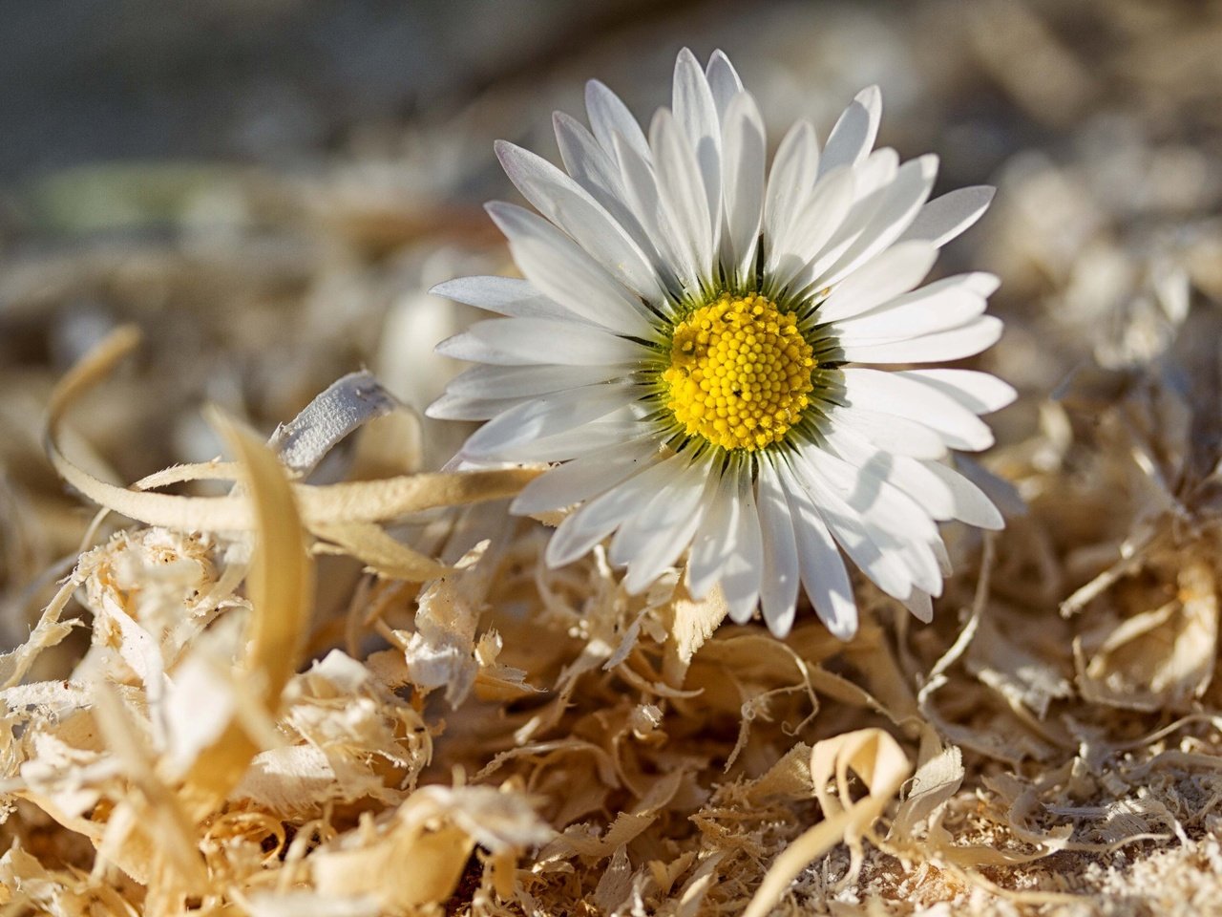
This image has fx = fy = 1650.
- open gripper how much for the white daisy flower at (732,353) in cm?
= 2.5
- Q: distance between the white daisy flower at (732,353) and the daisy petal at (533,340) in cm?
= 0.9
